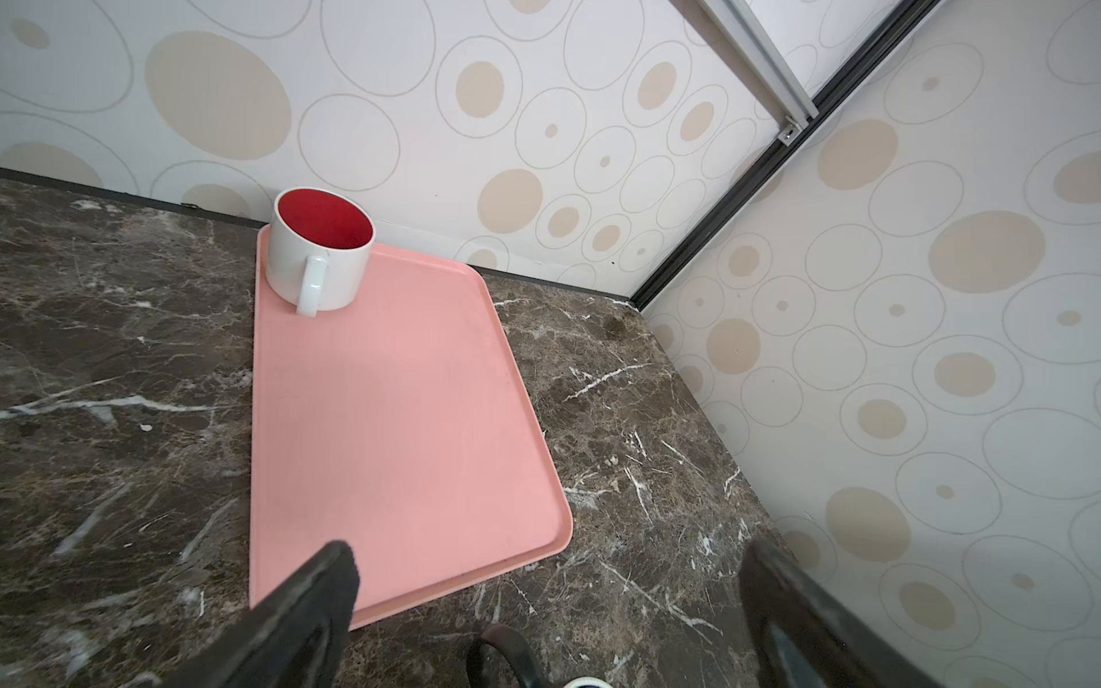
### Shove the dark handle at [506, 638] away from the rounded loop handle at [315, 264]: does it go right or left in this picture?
right

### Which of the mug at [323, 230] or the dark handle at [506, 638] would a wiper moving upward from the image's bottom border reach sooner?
the dark handle

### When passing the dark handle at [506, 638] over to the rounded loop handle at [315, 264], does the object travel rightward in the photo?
no

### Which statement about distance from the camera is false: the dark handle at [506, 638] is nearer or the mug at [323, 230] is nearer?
the mug is nearer

